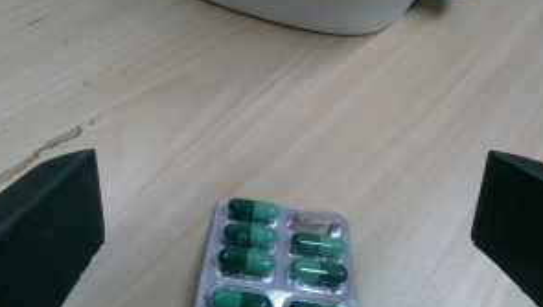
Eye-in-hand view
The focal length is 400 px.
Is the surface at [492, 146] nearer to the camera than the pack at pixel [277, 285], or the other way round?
pack at pixel [277, 285]
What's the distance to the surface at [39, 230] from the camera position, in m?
0.070
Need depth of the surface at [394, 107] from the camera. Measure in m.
0.221
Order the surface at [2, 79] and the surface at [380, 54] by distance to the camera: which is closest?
surface at [2, 79]
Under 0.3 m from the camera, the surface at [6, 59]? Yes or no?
yes
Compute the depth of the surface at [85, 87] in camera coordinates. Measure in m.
0.198
